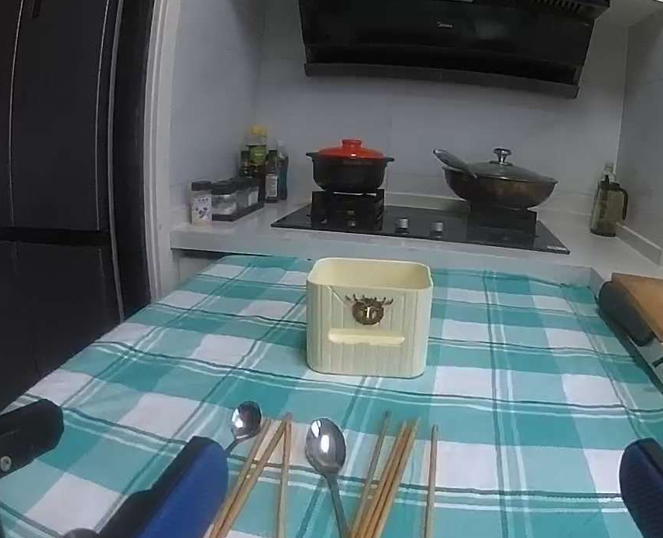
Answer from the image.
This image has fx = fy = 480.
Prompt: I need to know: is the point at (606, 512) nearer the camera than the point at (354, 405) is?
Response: yes

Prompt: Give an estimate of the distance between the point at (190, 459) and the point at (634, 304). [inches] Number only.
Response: 30.7

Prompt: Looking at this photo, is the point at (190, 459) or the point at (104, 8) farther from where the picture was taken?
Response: point at (104, 8)

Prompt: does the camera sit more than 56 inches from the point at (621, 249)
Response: no

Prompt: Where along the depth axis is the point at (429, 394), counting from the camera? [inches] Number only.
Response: 22.2

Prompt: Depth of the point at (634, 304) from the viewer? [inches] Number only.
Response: 26.4

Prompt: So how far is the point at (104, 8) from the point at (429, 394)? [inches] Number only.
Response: 46.4

